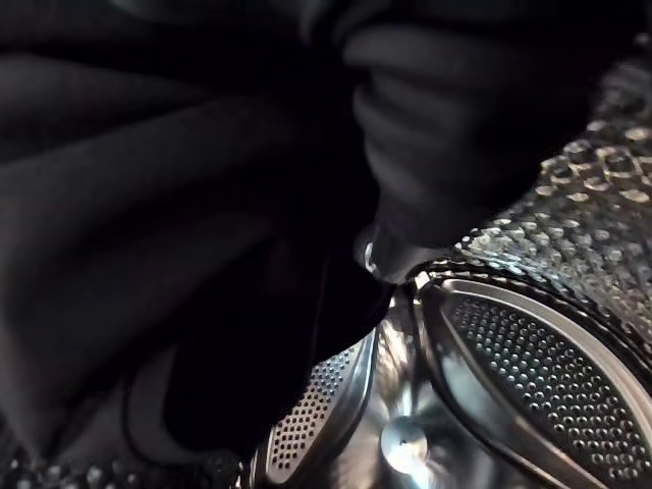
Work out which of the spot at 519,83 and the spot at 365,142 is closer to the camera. the spot at 519,83
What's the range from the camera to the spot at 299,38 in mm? around 63 mm
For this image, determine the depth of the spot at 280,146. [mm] around 81 mm
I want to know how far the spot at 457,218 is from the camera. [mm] around 75 mm
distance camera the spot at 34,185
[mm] around 63 mm
